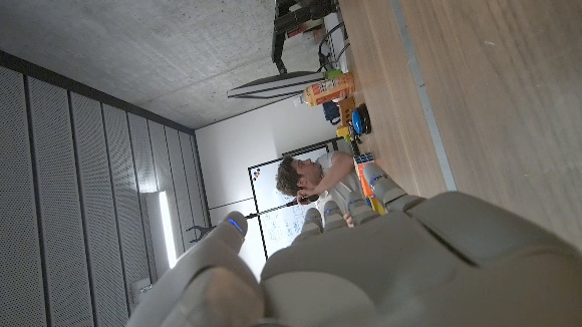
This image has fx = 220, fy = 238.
The spot at pixel column 178, row 27 — depth? Measure in centimeters. Round it. Around 125 centimetres
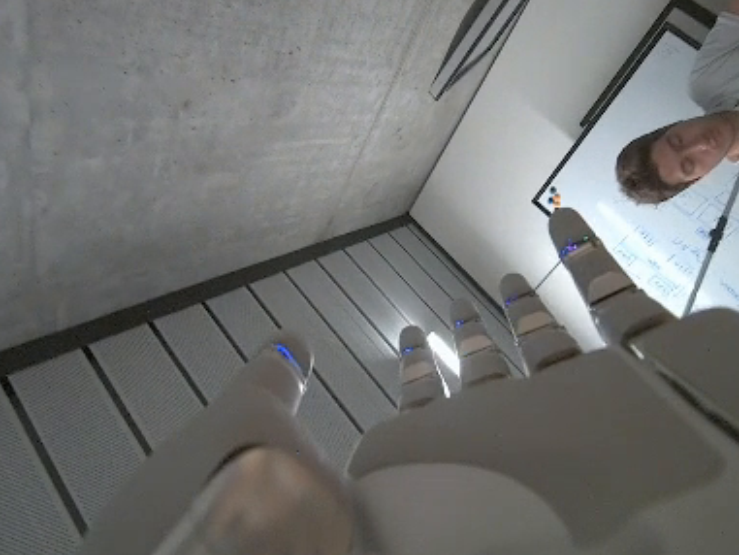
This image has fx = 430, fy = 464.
The spot at pixel column 210, row 235 — depth? Measure in centimeters. Round it. Around 158 centimetres
